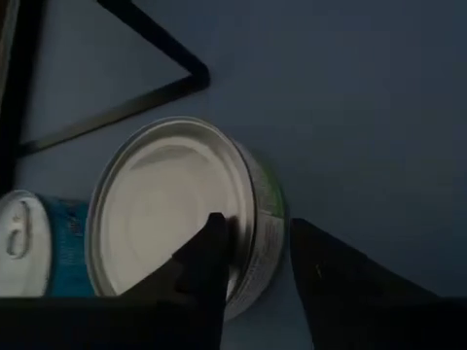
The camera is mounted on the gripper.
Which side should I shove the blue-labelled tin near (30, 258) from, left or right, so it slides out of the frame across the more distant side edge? Left
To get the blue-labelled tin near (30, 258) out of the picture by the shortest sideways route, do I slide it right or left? Left
